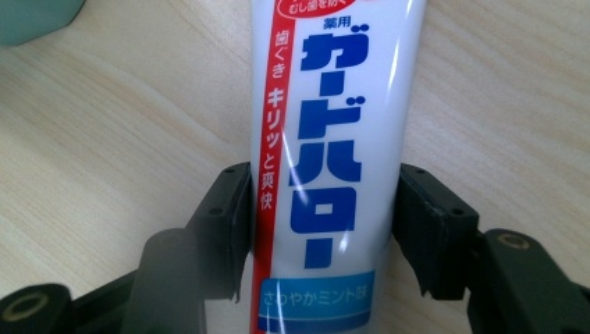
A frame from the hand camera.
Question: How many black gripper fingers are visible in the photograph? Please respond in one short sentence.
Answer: There are two black gripper fingers visible.

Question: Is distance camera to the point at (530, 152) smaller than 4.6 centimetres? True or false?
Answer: false

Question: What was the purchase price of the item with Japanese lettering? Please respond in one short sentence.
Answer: The purchase price cannot be determined from the photograph.

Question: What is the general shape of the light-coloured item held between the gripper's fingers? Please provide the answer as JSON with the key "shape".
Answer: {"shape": "elongated tube"}

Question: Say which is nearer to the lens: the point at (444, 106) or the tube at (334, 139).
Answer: the tube at (334, 139)

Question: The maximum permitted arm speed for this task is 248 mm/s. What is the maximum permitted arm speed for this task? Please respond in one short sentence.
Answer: The maximum permitted arm speed is 248 mm/s.

